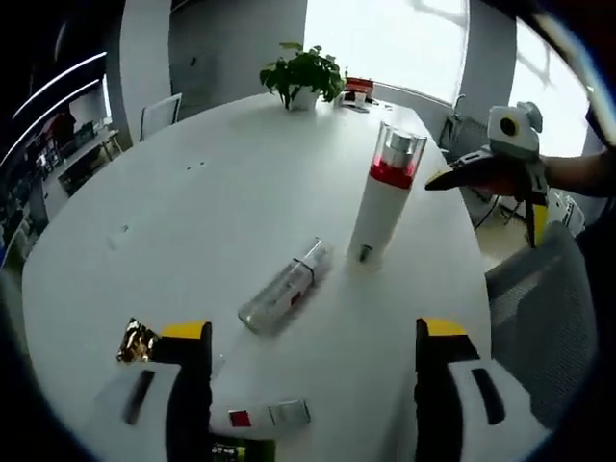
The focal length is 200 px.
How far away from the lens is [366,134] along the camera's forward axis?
60.5 centimetres

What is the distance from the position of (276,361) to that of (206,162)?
1.425 ft

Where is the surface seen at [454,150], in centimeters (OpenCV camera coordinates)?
(109.5, -60.7, 117.9)

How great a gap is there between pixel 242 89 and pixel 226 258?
2.82 metres

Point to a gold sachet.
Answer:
(134, 341)

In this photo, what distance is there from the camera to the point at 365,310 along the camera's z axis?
0.20m

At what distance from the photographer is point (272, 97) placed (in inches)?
42.96

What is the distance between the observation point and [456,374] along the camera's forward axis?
0.142 ft

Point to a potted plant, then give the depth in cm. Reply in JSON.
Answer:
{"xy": [301, 71], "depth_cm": 63.8}

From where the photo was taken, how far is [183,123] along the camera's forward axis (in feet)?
2.32

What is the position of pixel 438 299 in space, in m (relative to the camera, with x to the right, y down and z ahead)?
(0.158, 0.087, 0.206)

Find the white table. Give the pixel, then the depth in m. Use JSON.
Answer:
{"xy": [192, 193], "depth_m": 0.325}

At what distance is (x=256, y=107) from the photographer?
85.8 cm

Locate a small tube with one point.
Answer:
(257,418)

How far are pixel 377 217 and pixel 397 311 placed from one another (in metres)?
0.11

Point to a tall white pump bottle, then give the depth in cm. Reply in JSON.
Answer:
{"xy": [382, 203], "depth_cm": 16.6}

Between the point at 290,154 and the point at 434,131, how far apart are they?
85.70 inches

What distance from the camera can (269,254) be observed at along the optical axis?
244 mm

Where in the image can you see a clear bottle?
[285,289]

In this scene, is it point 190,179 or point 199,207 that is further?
point 190,179

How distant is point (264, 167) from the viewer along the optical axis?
0.39 m

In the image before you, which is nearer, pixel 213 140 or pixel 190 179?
pixel 190 179

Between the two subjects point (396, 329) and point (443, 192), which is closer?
point (396, 329)
